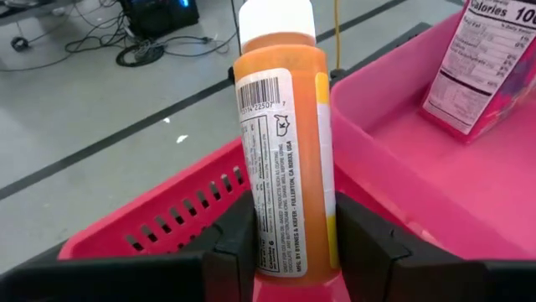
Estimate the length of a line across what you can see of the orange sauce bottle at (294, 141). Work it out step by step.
Physical span ≈ 2.8 cm
Edge pixels: (243, 146), (330, 138)
Span in the image = √((330 - 243)² + (146 - 138)²) = 87 px
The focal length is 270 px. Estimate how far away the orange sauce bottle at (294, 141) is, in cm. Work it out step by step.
Distance = focal length · physical span / span in the image = 270 · 2.8 / 87 = 8.7 cm
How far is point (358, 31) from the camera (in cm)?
183.1
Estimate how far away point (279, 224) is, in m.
0.083
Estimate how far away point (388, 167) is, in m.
0.112
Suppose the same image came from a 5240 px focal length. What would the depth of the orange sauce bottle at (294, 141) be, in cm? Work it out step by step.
Distance = focal length · physical span / span in the image = 5240 · 2.8 / 87 = 168.6 cm
